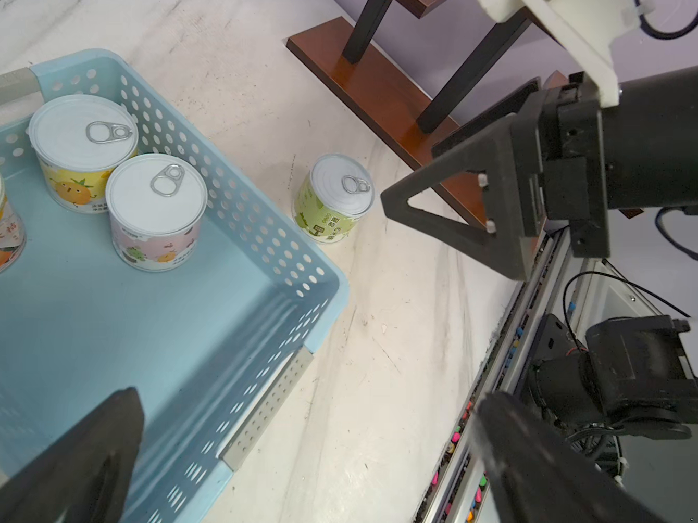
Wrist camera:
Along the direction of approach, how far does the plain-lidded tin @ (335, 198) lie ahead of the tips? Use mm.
263 mm or so.

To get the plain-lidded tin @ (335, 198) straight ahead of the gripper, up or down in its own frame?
You'd move down.

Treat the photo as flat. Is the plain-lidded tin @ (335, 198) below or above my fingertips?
The plain-lidded tin @ (335, 198) appears above the fingertips in the photo.

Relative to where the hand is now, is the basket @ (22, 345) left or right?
Hmm, left.

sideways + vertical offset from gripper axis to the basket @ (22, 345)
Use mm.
Shift 211 mm left and 108 mm down.

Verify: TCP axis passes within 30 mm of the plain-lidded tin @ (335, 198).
No

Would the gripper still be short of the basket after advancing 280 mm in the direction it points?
No

